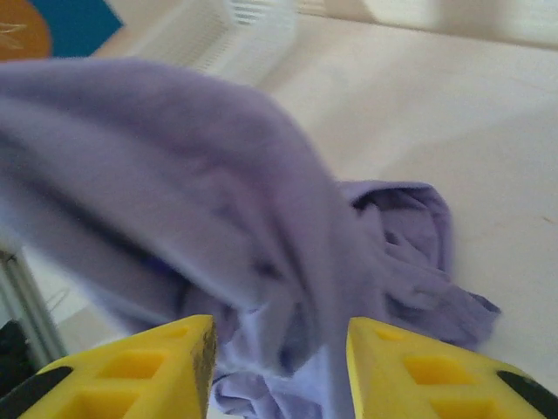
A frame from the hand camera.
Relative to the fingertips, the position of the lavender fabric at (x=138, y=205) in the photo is higher.
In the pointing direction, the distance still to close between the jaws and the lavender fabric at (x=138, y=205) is 1.3 inches.
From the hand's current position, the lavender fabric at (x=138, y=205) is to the left.
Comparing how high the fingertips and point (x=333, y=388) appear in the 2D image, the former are higher.
